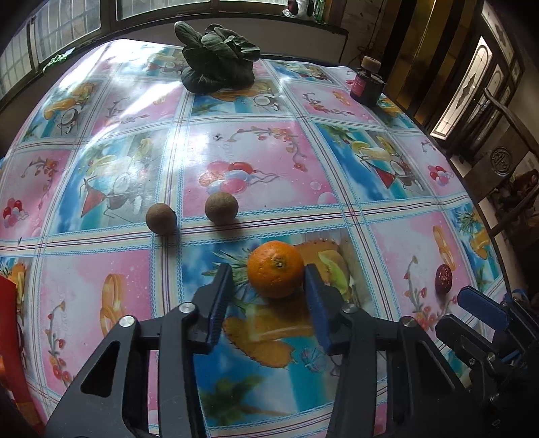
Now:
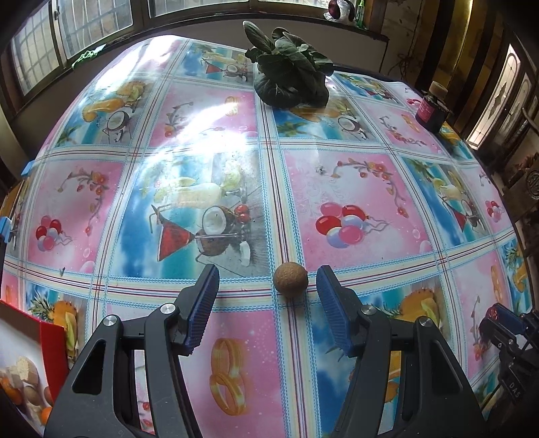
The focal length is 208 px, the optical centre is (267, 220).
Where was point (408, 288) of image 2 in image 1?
[299, 237]
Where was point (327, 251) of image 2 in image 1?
[205, 200]
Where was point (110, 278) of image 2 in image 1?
[49, 237]
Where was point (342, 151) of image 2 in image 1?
[247, 121]
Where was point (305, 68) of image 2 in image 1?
[225, 57]
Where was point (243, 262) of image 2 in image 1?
[134, 211]
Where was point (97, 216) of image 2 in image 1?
[47, 193]
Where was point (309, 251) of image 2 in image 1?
[189, 201]
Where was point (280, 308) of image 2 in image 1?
[155, 248]
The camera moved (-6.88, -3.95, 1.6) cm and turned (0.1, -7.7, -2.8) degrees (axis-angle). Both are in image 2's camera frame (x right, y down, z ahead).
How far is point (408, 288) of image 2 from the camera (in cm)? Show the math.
Match in image 1: (299, 237)
Lens distortion: too large to triangulate
Depth by eye ≈ 12.9 cm
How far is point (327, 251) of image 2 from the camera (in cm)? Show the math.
Match in image 1: (205, 200)
Lens distortion: small
Without the rotation = (205, 200) rotated by (-0.1, 7.7, 2.8) degrees = (235, 199)
Shift in x = 235 - 327 = -92 px
Pixels from centre = 235 - 267 = -32 px
Depth = (focal length × move right - pixels from centre × move ahead) / shift = (208 × (-6.88) - (-32) × 1.6) / (-92) = (-1431.04 - (-51.2)) / (-92) = -1379.84 / (-92) = 15.0 cm
